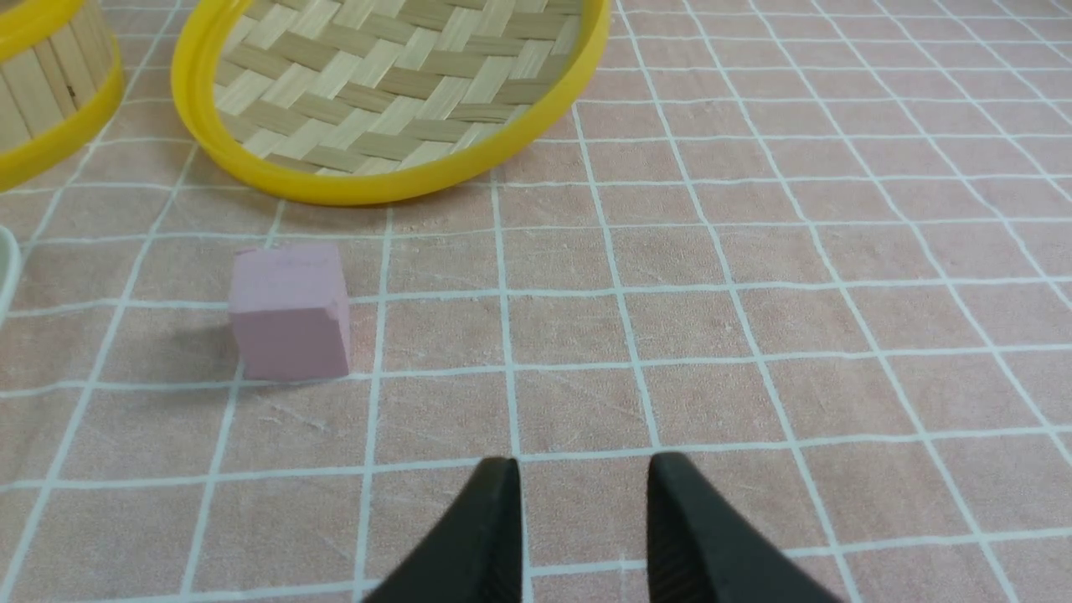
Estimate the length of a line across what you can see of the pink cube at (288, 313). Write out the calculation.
True size ≈ 4.7 cm
Endpoints: (284, 247), (293, 380)
Size in pixels = sqrt((293 - 284)^2 + (380 - 247)^2) = 133 px
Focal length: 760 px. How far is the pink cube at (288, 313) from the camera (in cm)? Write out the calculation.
Distance = focal length * true size / size in pixels = 760 * 4.7 / 133 = 26.9 cm
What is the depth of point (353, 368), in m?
0.275
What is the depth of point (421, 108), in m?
0.369
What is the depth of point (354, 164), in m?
0.348
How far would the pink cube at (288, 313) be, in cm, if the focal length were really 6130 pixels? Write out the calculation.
Distance = focal length * true size / size in pixels = 6130 * 4.7 / 133 = 216.6 cm
